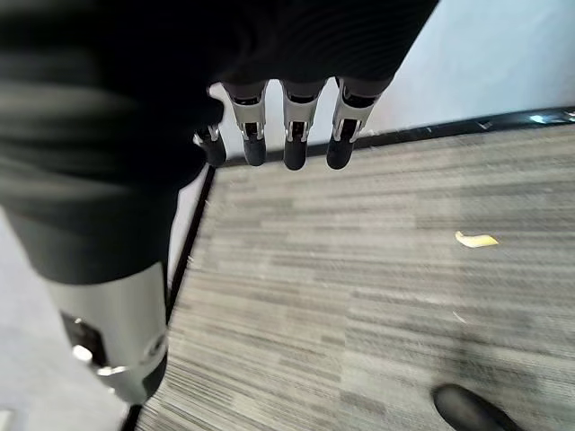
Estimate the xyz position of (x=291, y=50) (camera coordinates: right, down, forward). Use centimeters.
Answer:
(0.5, -4.7, 7.7)

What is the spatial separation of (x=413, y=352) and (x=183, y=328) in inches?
24.79

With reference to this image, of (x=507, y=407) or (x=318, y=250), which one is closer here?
(x=507, y=407)

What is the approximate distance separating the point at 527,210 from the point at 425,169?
21.2cm

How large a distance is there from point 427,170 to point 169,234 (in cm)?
72.5

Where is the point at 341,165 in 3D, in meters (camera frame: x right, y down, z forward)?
(0.043, -0.039, 0.180)

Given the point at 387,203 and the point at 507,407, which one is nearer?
the point at 507,407

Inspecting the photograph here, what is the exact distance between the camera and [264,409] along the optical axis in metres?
0.670

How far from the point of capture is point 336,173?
0.793 meters

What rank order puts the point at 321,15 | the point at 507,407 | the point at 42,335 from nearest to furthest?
the point at 321,15 → the point at 507,407 → the point at 42,335

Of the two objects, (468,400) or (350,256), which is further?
(350,256)

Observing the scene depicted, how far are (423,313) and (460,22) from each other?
1.675 feet

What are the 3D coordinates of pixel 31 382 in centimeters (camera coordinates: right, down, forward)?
(-50.4, 32.3, 59.3)

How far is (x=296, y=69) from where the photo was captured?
8.7cm

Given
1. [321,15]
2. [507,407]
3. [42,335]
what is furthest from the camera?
[42,335]

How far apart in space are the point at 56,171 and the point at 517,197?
736 mm

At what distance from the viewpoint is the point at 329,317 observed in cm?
67.1

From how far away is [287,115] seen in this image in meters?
0.152

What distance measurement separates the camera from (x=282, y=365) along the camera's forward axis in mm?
686

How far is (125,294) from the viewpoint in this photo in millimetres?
70

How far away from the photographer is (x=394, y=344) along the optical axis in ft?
1.921

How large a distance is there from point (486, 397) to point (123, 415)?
0.838 m

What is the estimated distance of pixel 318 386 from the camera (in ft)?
2.068
